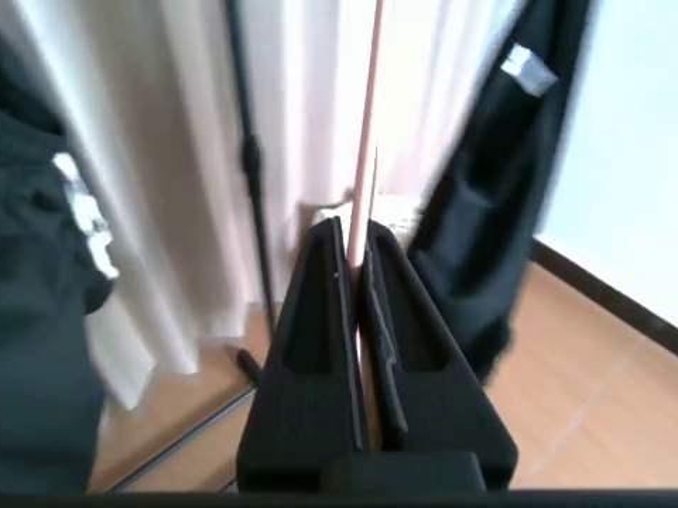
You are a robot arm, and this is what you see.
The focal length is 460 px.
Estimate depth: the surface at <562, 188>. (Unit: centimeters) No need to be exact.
Looks like 141 centimeters.
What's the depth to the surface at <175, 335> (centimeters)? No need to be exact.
Depth: 108 centimeters.
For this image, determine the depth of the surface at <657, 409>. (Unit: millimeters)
1253 millimeters from the camera.
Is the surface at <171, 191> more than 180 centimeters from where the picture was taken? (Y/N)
N.
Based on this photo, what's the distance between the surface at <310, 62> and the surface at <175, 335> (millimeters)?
My estimate is 683 millimeters.
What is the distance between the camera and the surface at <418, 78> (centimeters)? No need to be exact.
Estimated at 123 centimeters.
